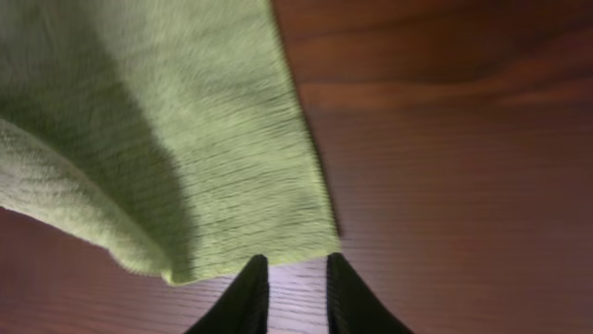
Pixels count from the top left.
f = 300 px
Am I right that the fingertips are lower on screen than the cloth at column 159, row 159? yes
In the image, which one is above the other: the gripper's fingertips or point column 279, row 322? the gripper's fingertips
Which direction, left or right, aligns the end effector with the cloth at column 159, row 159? left
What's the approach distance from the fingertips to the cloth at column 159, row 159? 12.5 cm
